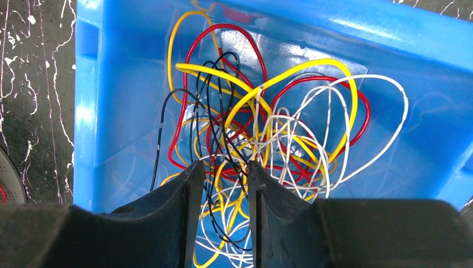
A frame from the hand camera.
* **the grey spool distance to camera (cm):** 26.6
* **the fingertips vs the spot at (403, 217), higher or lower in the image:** higher
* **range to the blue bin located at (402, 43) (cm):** 7.2
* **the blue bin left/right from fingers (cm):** right: 5.7
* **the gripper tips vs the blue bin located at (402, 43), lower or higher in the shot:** lower
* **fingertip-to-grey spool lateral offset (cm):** left: 24.3
